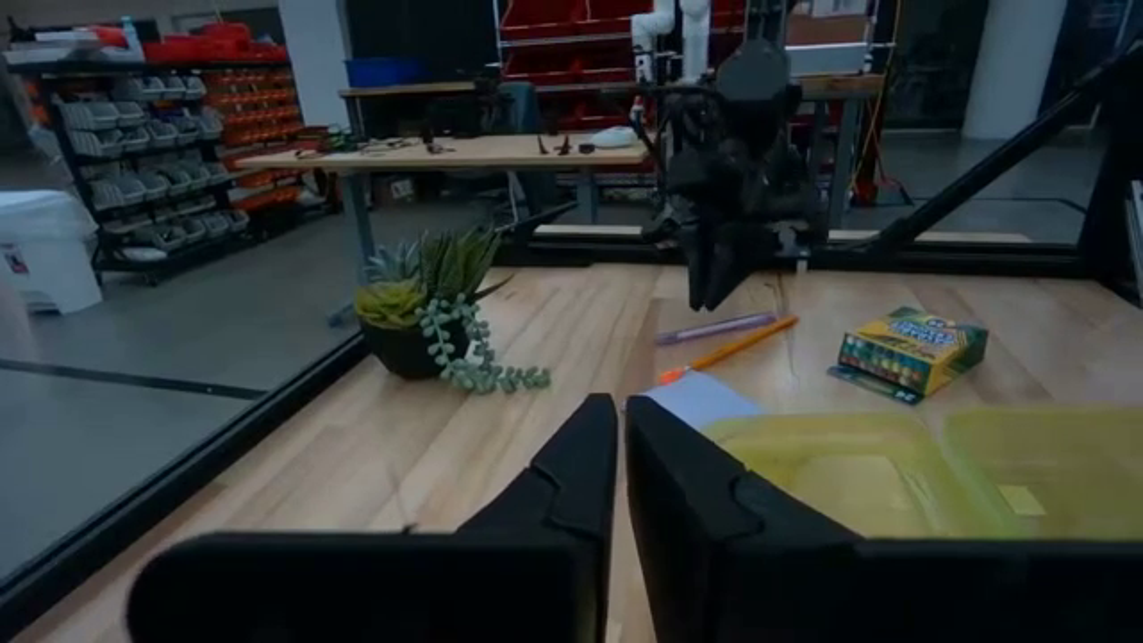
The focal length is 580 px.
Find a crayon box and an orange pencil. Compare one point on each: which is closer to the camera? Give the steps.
Crayon box: pixel (915, 349), depth ≈ 44.7 cm
Orange pencil: pixel (704, 363), depth ≈ 50.8 cm
Compare the depths: 44.7 < 50.8
Closer to the camera: crayon box
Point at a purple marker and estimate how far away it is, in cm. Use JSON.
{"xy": [756, 320], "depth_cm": 58.9}
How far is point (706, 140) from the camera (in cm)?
51.5
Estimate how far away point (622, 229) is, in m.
0.831
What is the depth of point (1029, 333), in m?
0.540
